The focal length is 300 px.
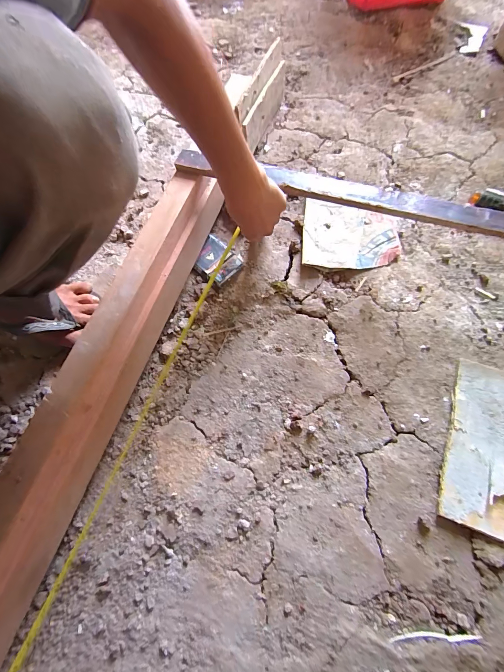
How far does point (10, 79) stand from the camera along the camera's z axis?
130 mm

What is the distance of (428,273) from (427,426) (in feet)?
0.884

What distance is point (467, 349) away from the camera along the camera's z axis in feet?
1.579

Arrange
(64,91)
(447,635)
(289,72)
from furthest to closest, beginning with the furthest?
1. (289,72)
2. (447,635)
3. (64,91)

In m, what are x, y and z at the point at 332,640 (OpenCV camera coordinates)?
(0.094, 0.355, 0.365)

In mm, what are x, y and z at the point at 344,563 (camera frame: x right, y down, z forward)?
(116, 286, 390)

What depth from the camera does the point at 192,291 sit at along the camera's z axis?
0.551 m

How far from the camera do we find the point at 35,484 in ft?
1.141

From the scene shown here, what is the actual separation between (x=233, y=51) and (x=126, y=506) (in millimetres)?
1096

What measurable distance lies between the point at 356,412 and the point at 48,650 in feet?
1.637

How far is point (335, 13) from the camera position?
2.837 ft

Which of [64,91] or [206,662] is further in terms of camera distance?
[206,662]

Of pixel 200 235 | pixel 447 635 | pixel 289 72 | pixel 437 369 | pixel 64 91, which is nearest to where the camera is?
pixel 64 91

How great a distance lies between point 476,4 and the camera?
0.895m

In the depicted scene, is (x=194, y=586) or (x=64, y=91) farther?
(x=194, y=586)

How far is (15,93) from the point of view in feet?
0.433

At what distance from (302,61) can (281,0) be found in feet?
1.048

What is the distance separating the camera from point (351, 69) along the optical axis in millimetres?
780

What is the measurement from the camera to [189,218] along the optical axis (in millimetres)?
489

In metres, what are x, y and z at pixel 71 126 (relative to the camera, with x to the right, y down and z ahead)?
(-0.094, -0.109, 0.153)

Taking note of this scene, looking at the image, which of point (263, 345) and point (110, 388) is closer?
point (110, 388)

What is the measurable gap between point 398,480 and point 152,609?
14.17 inches

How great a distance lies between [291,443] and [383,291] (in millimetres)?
296
